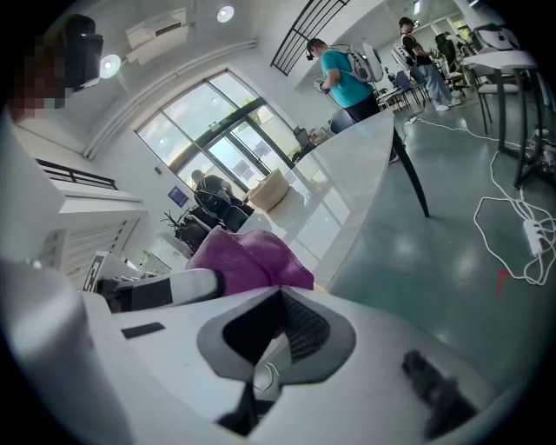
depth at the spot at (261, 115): 3411mm
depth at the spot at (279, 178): 501mm
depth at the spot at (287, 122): 3576mm
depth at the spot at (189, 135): 2661mm
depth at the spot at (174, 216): 2499mm
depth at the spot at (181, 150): 2624mm
